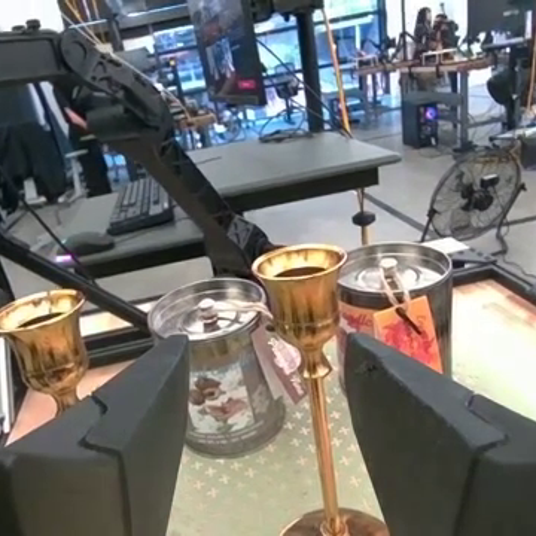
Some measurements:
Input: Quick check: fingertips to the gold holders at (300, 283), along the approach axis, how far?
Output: 5.4 centimetres forward.
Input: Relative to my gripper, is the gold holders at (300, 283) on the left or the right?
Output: Hmm, right.
